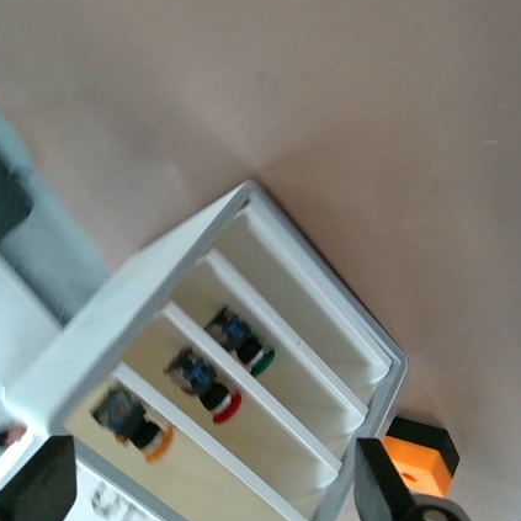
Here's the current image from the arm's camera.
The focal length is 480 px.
- Give the lateral move that would center the gripper on the button at 133,423. Roughly is fine.
- left 0.09 meters
- i need the depth for the button at 133,423
Roughly is fine.
- roughly 0.44 meters
